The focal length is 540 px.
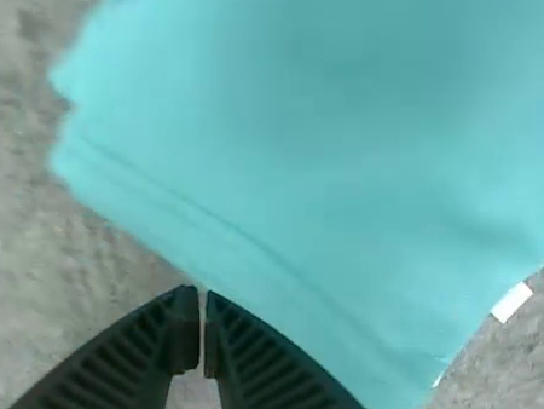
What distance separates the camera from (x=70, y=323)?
0.801 ft

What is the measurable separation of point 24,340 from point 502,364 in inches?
8.93

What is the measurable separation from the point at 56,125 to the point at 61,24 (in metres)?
0.04

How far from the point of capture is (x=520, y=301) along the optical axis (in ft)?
0.86

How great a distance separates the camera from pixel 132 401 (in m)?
0.09

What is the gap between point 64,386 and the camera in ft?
0.30

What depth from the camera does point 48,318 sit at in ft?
0.79

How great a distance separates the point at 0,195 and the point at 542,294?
0.25 metres

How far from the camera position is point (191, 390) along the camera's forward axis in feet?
0.85

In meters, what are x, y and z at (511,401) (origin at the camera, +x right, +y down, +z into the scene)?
(0.119, 0.098, 0.278)

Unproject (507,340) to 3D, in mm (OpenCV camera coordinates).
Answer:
(112, 65, 268)

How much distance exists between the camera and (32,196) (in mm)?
227

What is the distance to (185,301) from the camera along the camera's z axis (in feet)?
0.42

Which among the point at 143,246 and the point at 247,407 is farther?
the point at 143,246

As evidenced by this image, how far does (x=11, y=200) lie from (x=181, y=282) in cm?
8.1

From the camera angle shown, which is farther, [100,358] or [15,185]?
[15,185]

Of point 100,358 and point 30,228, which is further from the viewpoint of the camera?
point 30,228

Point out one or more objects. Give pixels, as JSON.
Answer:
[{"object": "folded teal shirt", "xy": [359, 130]}]
